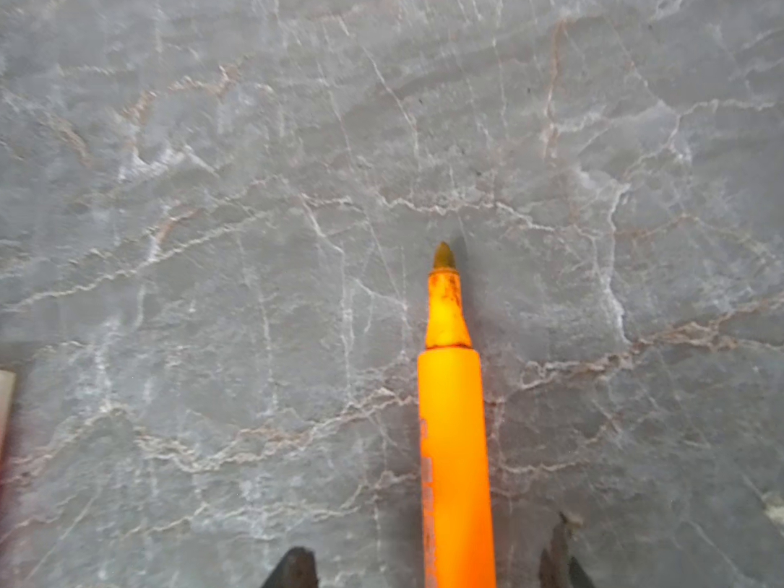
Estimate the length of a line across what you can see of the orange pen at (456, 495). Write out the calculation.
True span ≈ 1.5 cm
Opposite edges: (422, 497), (489, 494)
Span in the image = √((489 - 422)² + (497 - 494)²) = 67 px
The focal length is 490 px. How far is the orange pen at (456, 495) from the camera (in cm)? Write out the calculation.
Depth = focal length · true span / span in the image = 490 · 1.5 / 67 = 11.0 cm
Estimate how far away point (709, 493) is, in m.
0.108
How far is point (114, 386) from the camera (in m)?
0.147
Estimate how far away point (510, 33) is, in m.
0.148
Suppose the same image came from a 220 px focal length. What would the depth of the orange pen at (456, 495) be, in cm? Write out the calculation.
Depth = focal length · true span / span in the image = 220 · 1.5 / 67 = 4.9 cm
